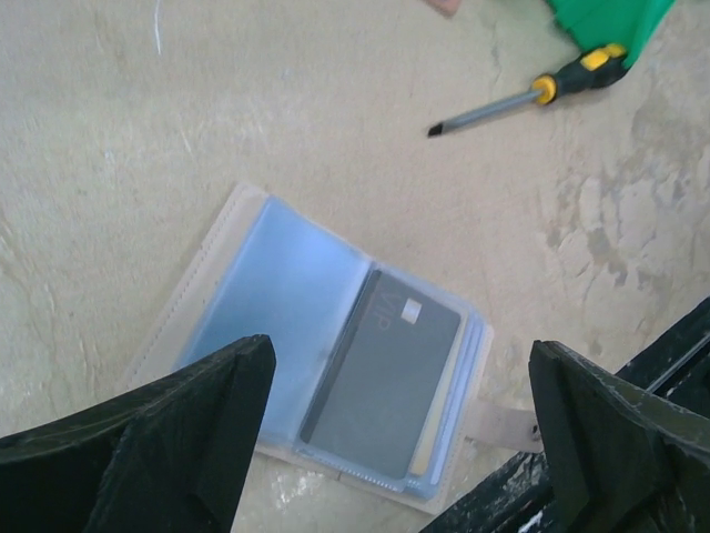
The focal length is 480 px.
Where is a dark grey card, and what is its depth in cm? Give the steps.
Location: (364, 422)
Edge pixels: (350, 459), (417, 291)
Span in the image = sqrt((417 - 350)**2 + (459 - 291)**2) = 181 px
True span ~ 8.4 cm
Depth = focal length * true span / span in the image = 480 * 8.4 / 181 = 22.3 cm
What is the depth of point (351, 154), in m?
0.251
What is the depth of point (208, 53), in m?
0.220
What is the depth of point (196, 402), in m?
0.097
